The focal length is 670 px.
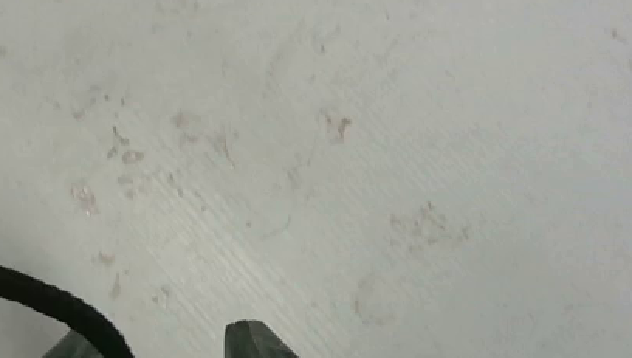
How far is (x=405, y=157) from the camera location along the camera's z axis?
355mm

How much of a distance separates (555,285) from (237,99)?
179 millimetres

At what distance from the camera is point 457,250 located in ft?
1.12

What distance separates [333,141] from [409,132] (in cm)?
3.8

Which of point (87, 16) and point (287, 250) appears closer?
point (287, 250)

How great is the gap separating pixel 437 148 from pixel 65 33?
0.683 feet

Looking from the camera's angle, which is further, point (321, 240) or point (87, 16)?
point (87, 16)

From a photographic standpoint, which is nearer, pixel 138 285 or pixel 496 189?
pixel 138 285

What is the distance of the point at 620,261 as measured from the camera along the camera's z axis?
1.137 ft

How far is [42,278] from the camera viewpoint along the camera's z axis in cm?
31.5

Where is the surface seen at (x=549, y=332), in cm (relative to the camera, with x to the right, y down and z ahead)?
(10.6, 7.2, 33.1)

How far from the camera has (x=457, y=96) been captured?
37.0 centimetres

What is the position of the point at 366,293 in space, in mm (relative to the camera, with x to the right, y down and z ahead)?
(23, 55, 329)

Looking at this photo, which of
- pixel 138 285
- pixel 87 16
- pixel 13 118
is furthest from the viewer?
pixel 87 16

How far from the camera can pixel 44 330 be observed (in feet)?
1.00

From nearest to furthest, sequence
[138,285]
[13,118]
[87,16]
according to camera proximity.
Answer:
[138,285], [13,118], [87,16]

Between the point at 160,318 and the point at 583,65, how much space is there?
251 millimetres

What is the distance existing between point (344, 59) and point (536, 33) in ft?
0.33

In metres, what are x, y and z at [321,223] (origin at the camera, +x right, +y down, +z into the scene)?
(0.002, 0.022, 0.339)

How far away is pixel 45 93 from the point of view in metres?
0.35

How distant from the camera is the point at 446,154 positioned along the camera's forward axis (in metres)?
0.36

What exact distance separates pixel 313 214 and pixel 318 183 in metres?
0.02

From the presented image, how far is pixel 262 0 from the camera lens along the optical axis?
1.249 ft
